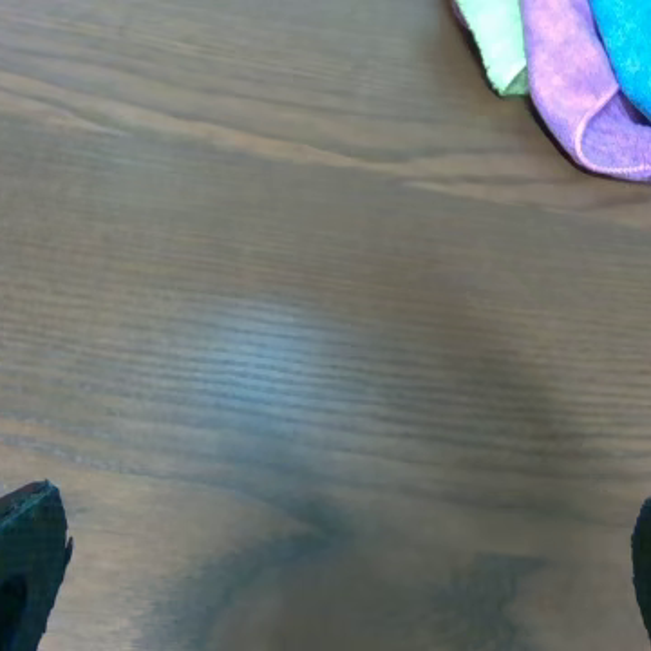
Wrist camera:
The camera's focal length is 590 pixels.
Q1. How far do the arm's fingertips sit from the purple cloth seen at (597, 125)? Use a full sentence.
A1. The purple cloth seen at (597, 125) lies roughly 316 mm from the fingertips.

